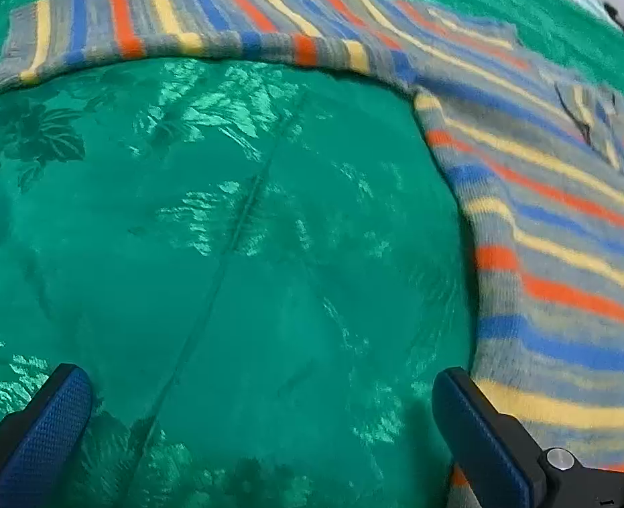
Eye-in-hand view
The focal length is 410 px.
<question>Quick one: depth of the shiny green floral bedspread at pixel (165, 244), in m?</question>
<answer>0.136m from the camera.</answer>
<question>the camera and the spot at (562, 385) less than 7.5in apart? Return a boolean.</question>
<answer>true</answer>
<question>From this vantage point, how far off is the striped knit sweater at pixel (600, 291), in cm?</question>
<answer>Close to 17.7cm.</answer>
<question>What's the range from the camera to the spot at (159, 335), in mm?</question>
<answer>Somewhere near 120mm.</answer>
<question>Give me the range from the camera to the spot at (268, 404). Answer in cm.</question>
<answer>Maybe 11.9cm.</answer>
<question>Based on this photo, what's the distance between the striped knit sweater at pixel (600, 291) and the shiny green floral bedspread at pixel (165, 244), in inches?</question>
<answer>I get 8.1in.</answer>
